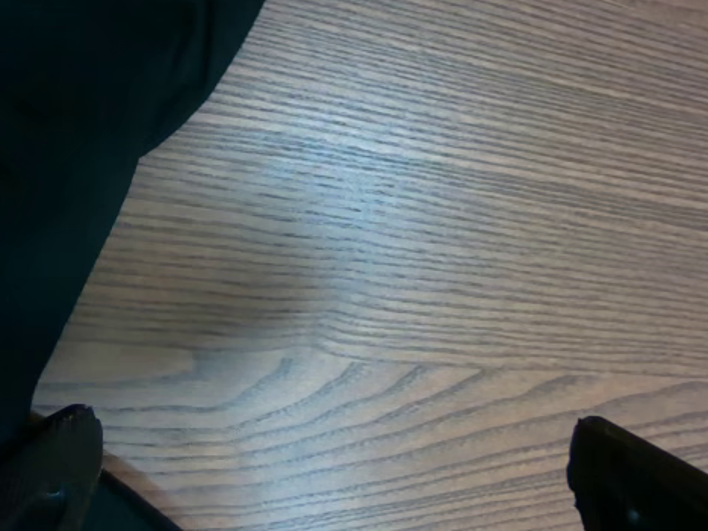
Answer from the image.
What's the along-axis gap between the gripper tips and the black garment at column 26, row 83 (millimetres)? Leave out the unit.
94
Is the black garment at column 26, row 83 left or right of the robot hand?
left
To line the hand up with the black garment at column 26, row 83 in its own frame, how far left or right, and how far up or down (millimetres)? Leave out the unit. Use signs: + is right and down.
(-100, -54)
